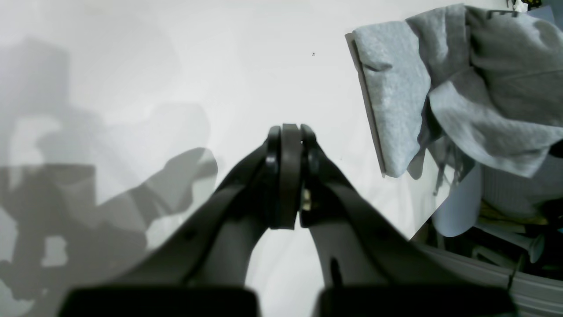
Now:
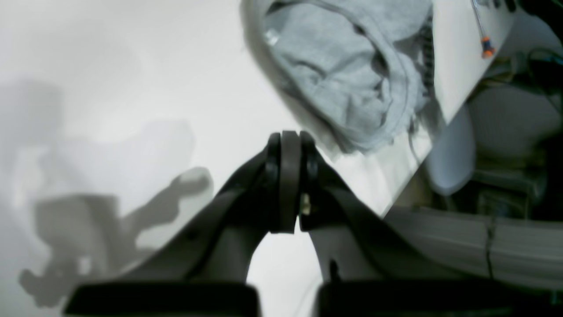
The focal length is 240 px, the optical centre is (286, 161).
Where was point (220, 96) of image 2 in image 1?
[295, 93]
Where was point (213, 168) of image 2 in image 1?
hidden
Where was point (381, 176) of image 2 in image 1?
[410, 204]
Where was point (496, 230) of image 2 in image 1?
[518, 278]
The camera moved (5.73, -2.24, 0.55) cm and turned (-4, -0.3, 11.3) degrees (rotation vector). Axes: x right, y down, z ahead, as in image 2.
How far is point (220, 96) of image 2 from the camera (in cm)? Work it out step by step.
Match in image 1: (295, 93)
Lens distortion: small
Without the rotation = (295, 93) rotated by (4, 0.3, -11.3) degrees = (281, 74)
Parallax in x = 281 - 220 = 61 px
Pixels from centre = 281 - 286 = -5 px
Depth = (focal length * move right - pixels from centre * move ahead) / parallax = (240 * 5.73 - (-5) * 0.55) / 61 = (1375.2 - (-2.75)) / 61 = 1377.95 / 61 = 22.6 cm
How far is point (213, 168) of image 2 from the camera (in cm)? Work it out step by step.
Match in image 1: hidden, so can't triangulate
Depth by eye: about 22.4 cm
